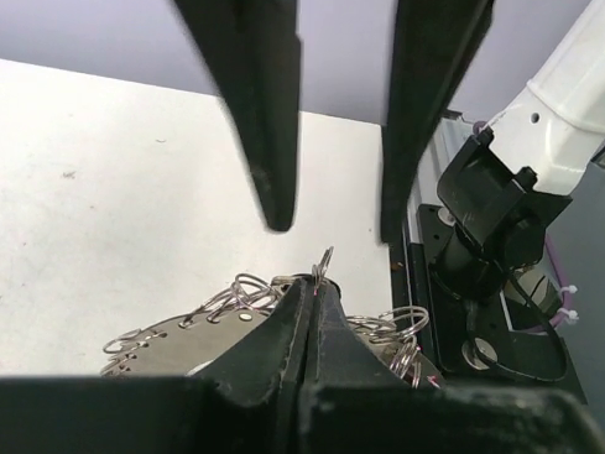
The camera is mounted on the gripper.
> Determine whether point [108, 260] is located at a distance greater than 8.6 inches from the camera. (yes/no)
Yes.
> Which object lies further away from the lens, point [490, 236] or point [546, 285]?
point [546, 285]
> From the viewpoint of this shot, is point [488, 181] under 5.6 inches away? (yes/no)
No.
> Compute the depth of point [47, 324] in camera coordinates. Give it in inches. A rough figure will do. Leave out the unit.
15
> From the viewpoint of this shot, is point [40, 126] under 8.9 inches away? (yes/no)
No.
